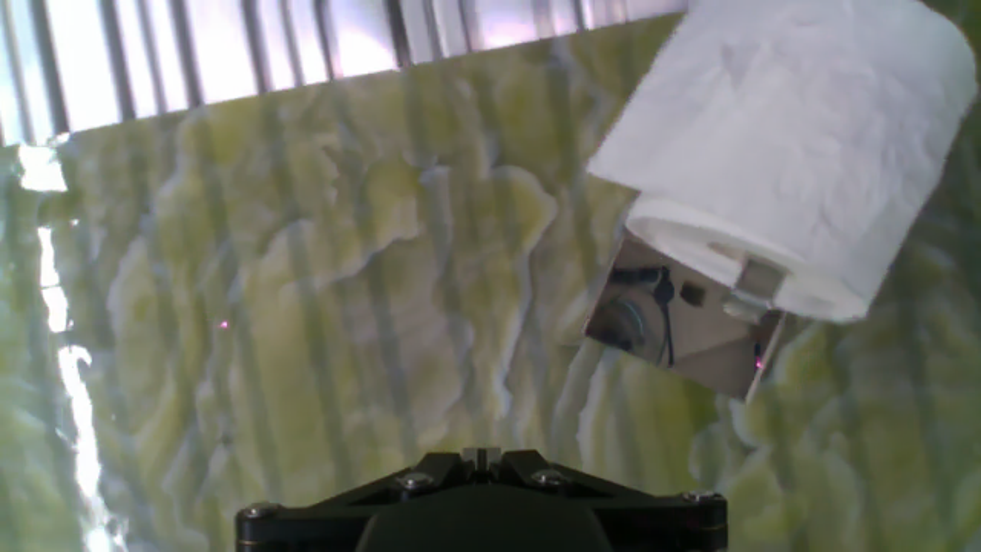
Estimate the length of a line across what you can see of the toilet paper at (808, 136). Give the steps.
True size ≈ 12.6 cm
Edge pixels: (659, 54), (925, 201)
Size in pixels = √((925 − 659)² + (201 − 54)²) = 304 px
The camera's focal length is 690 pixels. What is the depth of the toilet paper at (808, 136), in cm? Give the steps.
Depth = focal length × true size / size in pixels = 690 × 12.6 / 304 = 28.6 cm
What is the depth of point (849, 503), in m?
0.379
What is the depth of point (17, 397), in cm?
40.1
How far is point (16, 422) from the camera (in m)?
0.401
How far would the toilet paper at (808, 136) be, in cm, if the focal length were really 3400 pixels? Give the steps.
Depth = focal length × true size / size in pixels = 3400 × 12.6 / 304 = 140.9 cm
